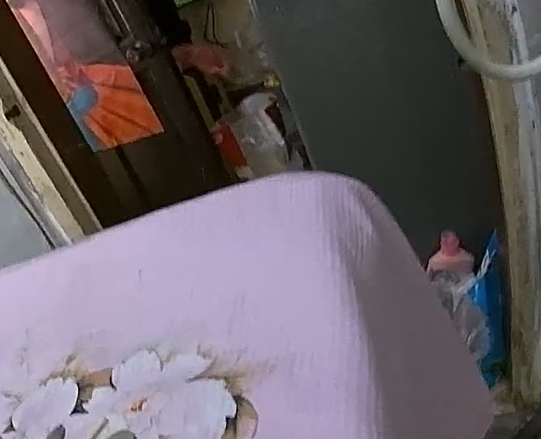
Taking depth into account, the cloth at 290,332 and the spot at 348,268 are 5 centimetres apart.
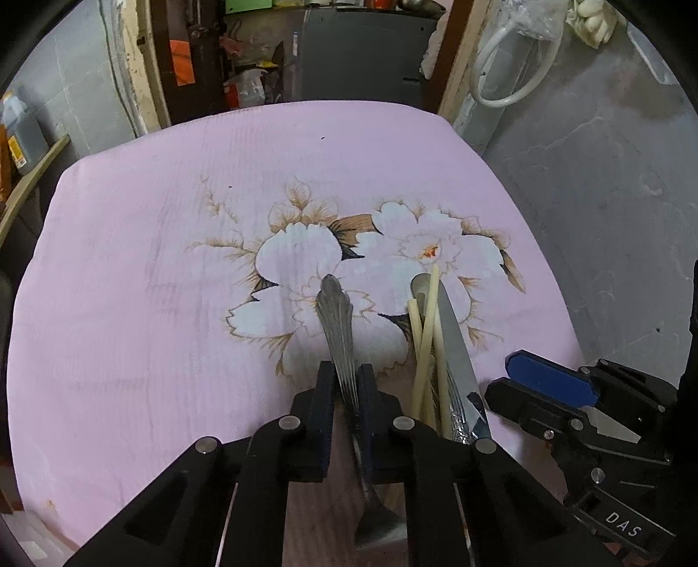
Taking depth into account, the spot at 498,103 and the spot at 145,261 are 65 centimetres apart.
